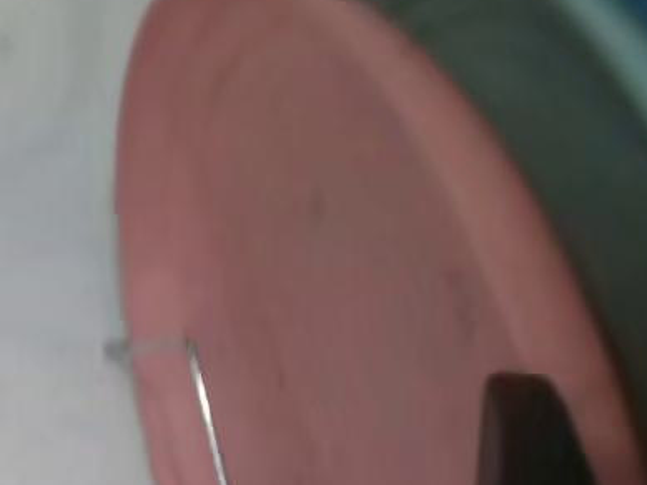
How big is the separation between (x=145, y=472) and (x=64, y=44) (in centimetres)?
14.3

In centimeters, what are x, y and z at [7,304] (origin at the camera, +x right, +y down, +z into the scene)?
(-9.7, 1.9, 31.0)

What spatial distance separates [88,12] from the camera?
1.113 feet

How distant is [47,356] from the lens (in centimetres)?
31.0

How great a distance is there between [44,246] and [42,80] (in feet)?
0.185

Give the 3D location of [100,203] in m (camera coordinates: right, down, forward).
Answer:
(-0.072, -0.013, 0.326)

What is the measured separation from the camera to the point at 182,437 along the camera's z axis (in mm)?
300

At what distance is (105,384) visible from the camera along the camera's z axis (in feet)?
1.027

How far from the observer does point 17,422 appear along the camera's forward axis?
0.303 meters

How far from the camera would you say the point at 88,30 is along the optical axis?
338mm

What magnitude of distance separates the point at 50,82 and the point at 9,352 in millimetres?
90

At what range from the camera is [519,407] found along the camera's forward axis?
0.115m

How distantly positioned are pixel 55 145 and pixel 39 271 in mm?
42

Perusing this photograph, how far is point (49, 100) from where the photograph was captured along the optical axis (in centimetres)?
32.8

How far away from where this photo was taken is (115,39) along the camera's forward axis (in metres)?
0.340

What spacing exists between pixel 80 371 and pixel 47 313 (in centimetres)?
2.1

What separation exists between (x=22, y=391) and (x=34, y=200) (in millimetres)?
60

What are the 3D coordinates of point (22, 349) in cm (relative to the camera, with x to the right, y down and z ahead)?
(-9.2, 3.3, 30.8)
